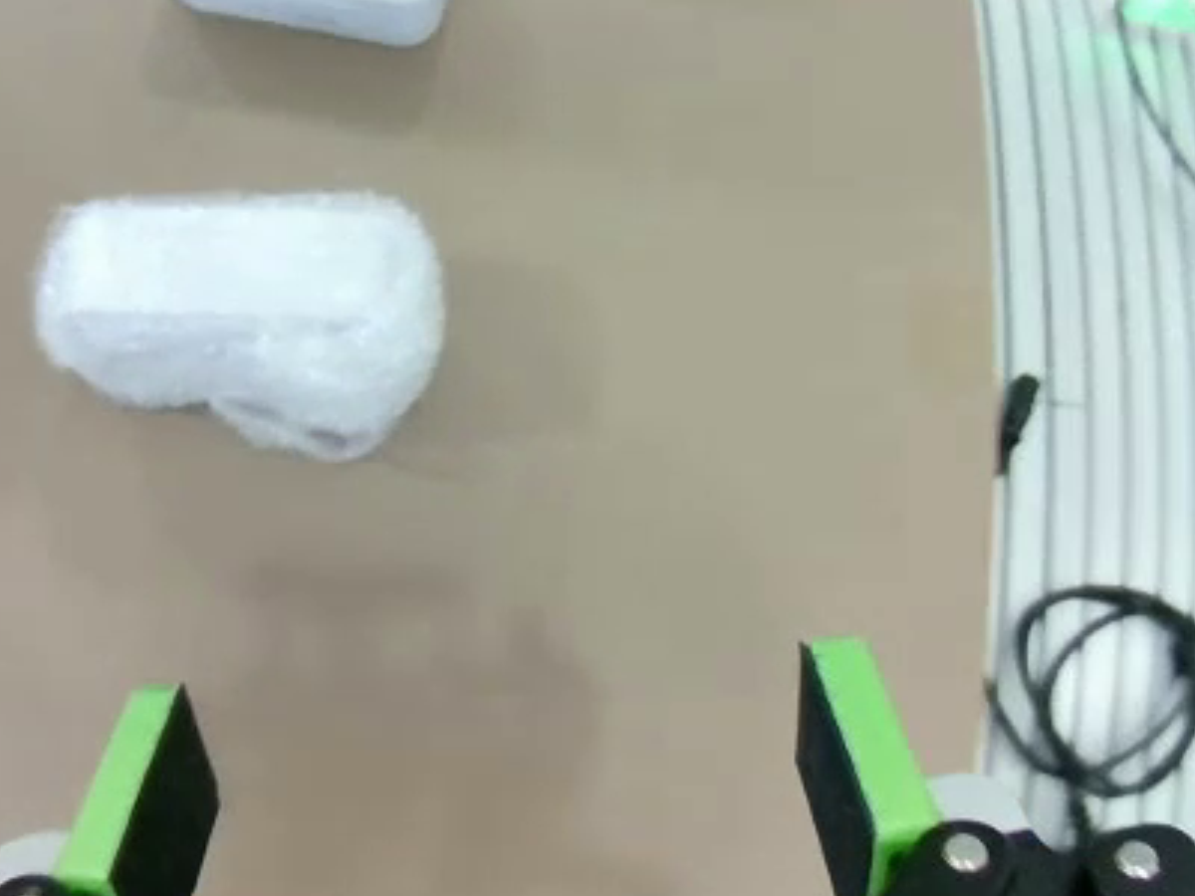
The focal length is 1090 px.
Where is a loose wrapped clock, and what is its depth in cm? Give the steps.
Location: (240, 315)
Edges: (240, 198), (240, 431)
Apparent span = 431 - 198 = 233 px
True span ≈ 8.9 cm
Distance from the camera = focal length * true span / apparent span = 1090 * 8.9 / 233 = 41.6 cm
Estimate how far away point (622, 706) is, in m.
0.436
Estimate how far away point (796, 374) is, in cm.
47.0
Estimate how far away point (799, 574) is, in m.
0.451
